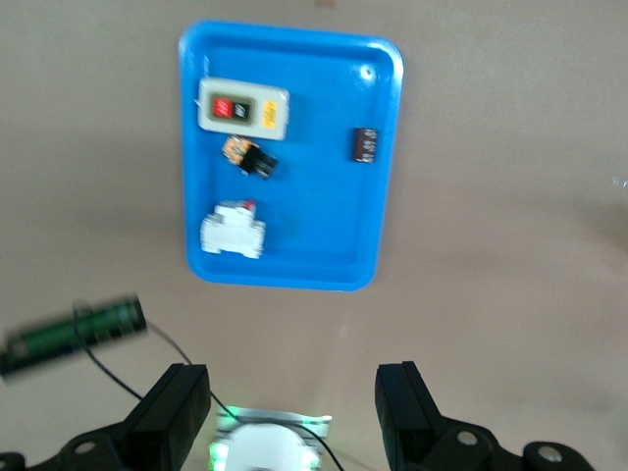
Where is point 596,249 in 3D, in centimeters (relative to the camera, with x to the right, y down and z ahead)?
(42.4, 1.5, 57.2)

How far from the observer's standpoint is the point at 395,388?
159 millimetres

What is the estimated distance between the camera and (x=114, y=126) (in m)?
0.492

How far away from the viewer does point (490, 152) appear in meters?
0.517

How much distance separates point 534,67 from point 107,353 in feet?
2.473

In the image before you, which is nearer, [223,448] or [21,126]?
[21,126]

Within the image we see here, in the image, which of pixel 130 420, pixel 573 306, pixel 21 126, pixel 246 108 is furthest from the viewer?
pixel 573 306

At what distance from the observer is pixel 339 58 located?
1.540 feet

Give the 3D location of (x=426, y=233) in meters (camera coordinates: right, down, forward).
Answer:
(0.160, -0.010, 0.556)

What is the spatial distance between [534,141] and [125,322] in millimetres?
557

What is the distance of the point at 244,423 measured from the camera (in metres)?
0.675

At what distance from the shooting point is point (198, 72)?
460 mm

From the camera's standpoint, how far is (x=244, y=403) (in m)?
0.662

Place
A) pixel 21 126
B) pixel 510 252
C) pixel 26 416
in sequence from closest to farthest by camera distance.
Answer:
pixel 21 126 → pixel 510 252 → pixel 26 416

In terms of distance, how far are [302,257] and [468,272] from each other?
255mm

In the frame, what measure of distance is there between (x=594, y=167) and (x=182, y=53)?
1.854ft

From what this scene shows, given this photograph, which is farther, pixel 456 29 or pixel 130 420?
pixel 456 29

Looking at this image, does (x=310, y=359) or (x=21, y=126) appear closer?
(x=21, y=126)

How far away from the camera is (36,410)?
25.91 inches

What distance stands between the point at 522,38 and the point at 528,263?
0.314 meters

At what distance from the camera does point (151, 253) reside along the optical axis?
1.829ft

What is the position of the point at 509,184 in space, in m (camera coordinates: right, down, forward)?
(0.272, -0.077, 0.533)

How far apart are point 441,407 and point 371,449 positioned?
0.508 ft
